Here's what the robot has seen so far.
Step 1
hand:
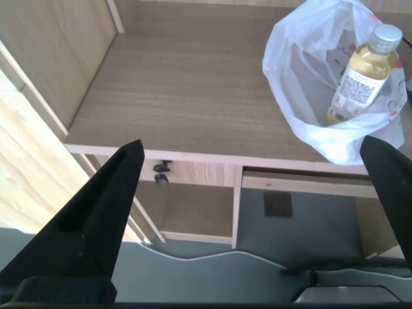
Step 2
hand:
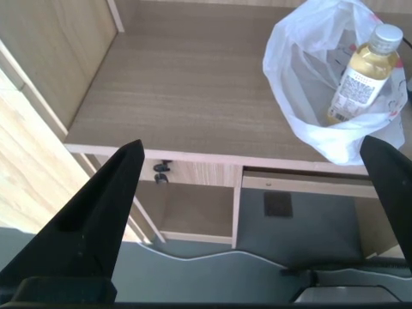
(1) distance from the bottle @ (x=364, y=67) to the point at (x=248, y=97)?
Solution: approx 0.212 m
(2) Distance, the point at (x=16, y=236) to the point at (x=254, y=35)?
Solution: The distance is about 1.166 m.
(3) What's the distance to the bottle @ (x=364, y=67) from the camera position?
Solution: The bottle @ (x=364, y=67) sits about 0.402 m away.
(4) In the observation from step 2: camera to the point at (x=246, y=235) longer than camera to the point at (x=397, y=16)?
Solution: yes
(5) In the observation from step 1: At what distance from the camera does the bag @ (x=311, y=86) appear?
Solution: Looks like 0.557 m.
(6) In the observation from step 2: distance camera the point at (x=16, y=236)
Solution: 1.174 m or so.
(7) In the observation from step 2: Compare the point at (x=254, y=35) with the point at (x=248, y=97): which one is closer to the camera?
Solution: The nearer one is the point at (x=248, y=97).
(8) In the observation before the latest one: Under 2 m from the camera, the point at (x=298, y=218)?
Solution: yes
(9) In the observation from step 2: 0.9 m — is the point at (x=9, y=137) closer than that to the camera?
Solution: yes
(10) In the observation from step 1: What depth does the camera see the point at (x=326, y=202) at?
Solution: Maybe 1.172 m.
